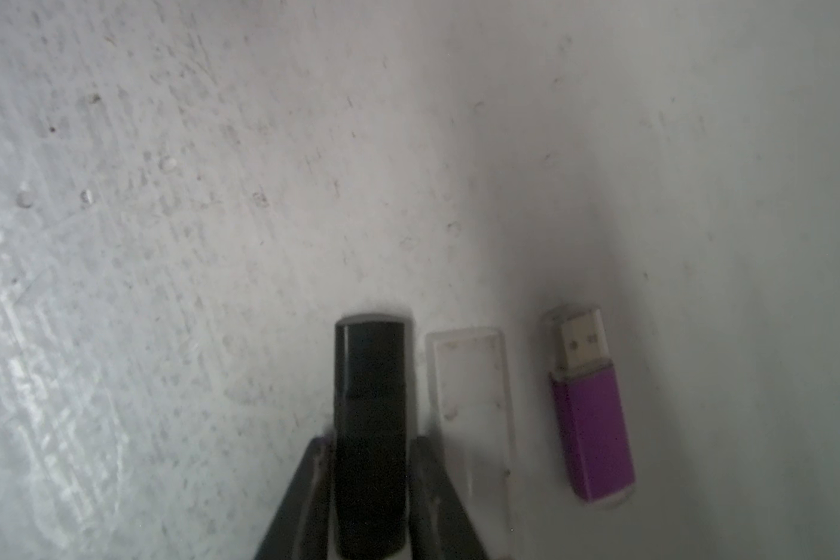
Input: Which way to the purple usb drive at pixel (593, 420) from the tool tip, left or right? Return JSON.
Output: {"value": "right"}
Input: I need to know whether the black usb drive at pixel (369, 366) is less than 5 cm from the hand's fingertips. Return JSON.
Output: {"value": true}
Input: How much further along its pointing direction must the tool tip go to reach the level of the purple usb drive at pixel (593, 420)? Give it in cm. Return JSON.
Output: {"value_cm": 1.3}
